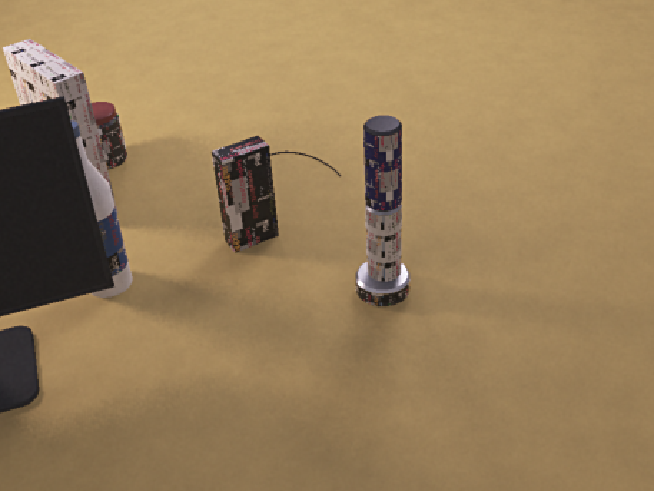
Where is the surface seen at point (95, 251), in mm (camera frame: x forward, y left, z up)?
(1146, 327, -8)

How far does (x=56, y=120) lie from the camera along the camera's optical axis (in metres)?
1.01

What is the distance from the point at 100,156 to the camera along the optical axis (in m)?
1.44

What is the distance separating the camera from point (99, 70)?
6.600 ft

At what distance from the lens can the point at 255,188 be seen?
1362mm

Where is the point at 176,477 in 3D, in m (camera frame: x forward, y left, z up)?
(1.056, 0.193, -0.296)

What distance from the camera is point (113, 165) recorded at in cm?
164.0

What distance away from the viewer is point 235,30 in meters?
2.16

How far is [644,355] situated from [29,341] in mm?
903

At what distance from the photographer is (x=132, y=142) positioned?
1.73 m

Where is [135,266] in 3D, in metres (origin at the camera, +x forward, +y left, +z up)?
(1.397, 0.328, -0.037)

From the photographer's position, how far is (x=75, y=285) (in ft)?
3.83

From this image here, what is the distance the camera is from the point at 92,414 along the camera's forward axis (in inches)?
45.03
